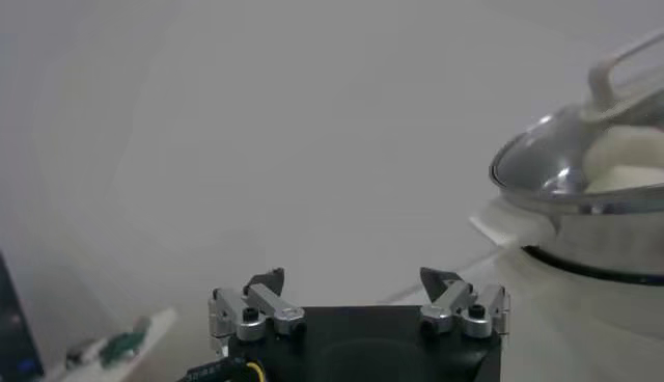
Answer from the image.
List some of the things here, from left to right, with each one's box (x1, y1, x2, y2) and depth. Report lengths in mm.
green object: [100, 319, 149, 369]; 471 mm
white pot with lid: [476, 30, 664, 285]; 368 mm
white food item: [583, 126, 664, 193]; 329 mm

